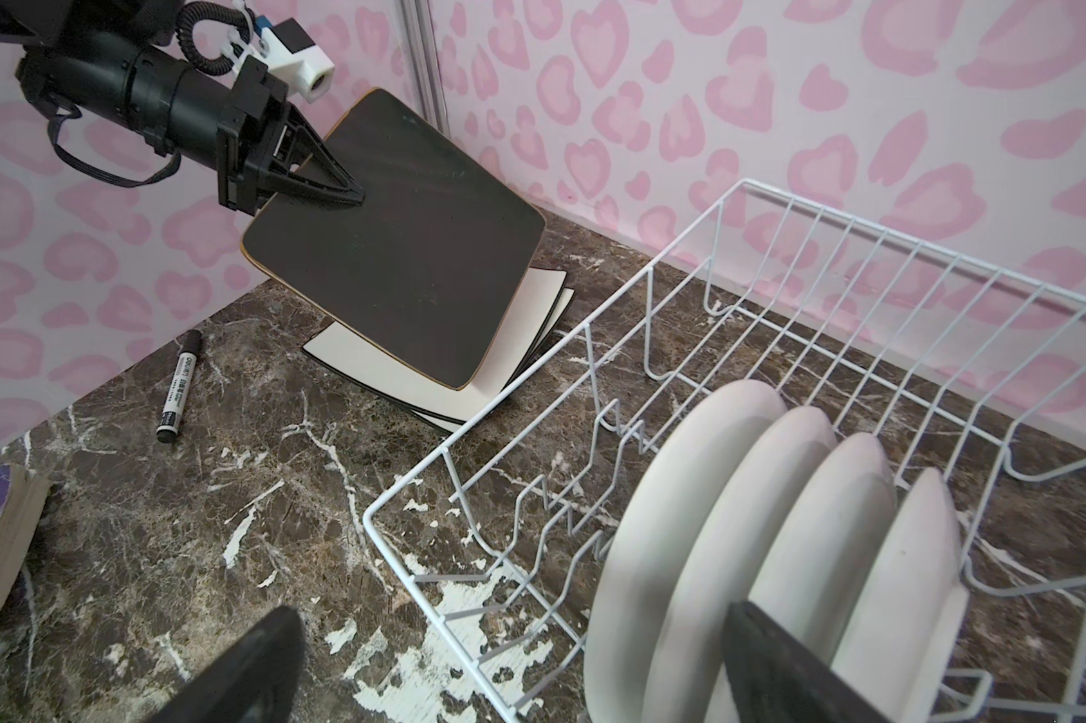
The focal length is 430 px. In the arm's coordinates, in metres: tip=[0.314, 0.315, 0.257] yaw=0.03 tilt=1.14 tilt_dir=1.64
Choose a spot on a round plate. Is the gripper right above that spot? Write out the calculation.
Round plate: pixel (677, 491)
Spot straight below the gripper: (539, 710)
Error right in the image ≈ 0.065 m
Error up in the image ≈ 0.058 m
Image right, in the arm's axes = (cos(yaw), sin(yaw)) = (cos(0.03), sin(0.03)) = (1.000, 0.030)
Image up, in the arm's axes = (-sin(yaw), cos(yaw)) = (-0.030, 1.000)
Move = error right × image right + error up × image up = 0.065 × (1.000, 0.030) + 0.058 × (-0.030, 1.000) = (0.063, 0.060) m
Target = tip + move = (0.314, 0.315) + (0.063, 0.060) = (0.377, 0.375) m
Length of the move = √(0.063² + 0.060²) = 0.087 m
Lined up (within 0.02 m)? 0.087 ≥ 0.02, so no
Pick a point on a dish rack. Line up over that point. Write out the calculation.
Dish rack: pixel (527, 502)
Spot straight below the gripper: (539, 710)
Error right in the image ≈ -0.003 m
Error up in the image ≈ 0.137 m
Image right, in the arm's axes = (cos(yaw), sin(yaw)) = (cos(0.03), sin(0.03)) = (1.000, 0.030)
Image up, in the arm's axes = (-sin(yaw), cos(yaw)) = (-0.030, 1.000)
Move = error right × image right + error up × image up = -0.003 × (1.000, 0.030) + 0.137 × (-0.030, 1.000) = (-0.007, 0.137) m
Target = tip + move = (0.314, 0.315) + (-0.007, 0.137) = (0.307, 0.452) m
Length of the move = √((-0.007)² + 0.137²) = 0.137 m
Lined up before the move (within 0.02 m)? 0.137 ≥ 0.02, so no
